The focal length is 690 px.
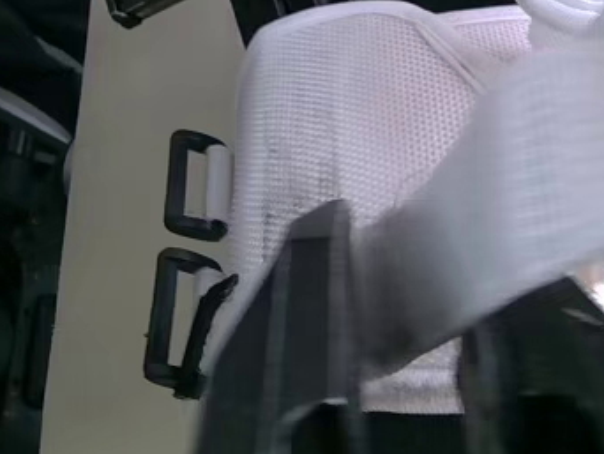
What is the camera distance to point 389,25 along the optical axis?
0.151 m

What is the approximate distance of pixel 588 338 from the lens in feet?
0.216

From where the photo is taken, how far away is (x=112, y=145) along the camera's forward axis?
282mm

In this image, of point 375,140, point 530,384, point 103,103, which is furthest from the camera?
point 103,103

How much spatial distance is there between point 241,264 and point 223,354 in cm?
7.6

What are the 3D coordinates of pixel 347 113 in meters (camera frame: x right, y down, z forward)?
(0.010, -0.025, 0.149)

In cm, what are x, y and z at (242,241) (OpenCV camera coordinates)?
(-1.2, 0.3, 15.0)

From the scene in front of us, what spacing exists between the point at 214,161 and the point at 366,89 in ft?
0.134

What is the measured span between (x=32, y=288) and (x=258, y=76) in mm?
259

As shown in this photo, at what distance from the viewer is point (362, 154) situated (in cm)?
14.4

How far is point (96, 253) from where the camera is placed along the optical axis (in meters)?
0.268

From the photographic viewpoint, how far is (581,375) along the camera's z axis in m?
0.064

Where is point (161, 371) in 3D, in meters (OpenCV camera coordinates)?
(-0.030, 0.031, 0.153)

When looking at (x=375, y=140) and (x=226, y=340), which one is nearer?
(x=226, y=340)

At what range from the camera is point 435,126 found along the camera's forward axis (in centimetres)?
13.9

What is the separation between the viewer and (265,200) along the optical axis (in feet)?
0.498

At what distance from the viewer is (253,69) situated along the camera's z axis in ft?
0.544

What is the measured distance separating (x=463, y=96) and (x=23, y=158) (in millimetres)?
578

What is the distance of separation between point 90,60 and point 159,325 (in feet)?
0.596

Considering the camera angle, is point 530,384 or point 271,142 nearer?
point 530,384

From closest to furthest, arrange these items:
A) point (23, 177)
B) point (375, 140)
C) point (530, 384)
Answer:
1. point (530, 384)
2. point (375, 140)
3. point (23, 177)

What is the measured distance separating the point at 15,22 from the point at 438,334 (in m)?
0.922

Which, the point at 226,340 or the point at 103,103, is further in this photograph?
the point at 103,103
